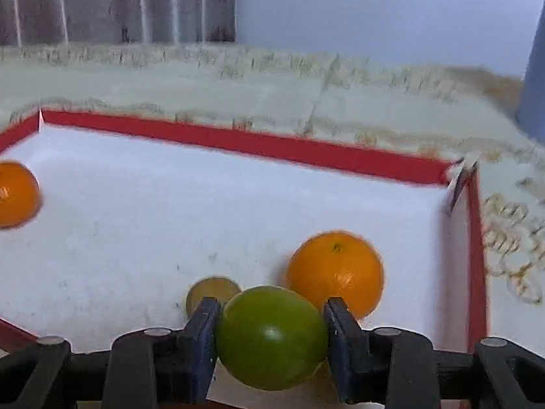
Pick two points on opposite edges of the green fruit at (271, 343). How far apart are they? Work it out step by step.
Actual span ≈ 2.9 cm
Endpoints: (271, 285), (271, 391)
Apparent span = 391 - 285 = 106 px
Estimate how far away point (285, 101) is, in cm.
46.1
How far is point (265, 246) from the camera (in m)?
0.27
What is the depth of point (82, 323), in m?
0.21
